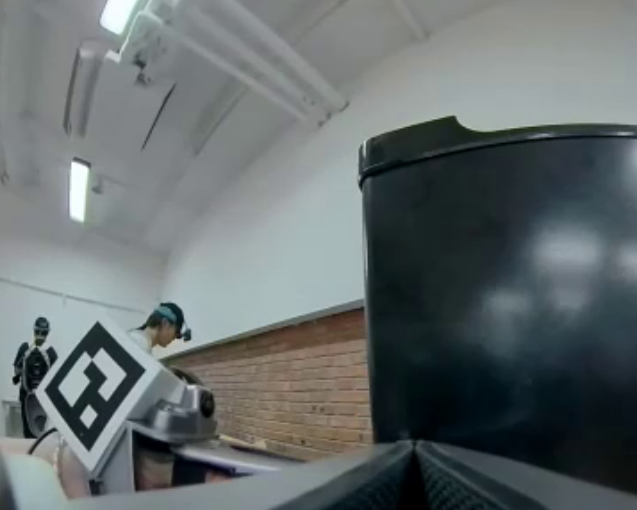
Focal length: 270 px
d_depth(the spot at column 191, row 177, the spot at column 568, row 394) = 3.1m.
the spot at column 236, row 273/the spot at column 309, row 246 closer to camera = The spot at column 309, row 246.
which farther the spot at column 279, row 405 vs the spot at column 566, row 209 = The spot at column 279, row 405.
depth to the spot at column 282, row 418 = 1.5m.
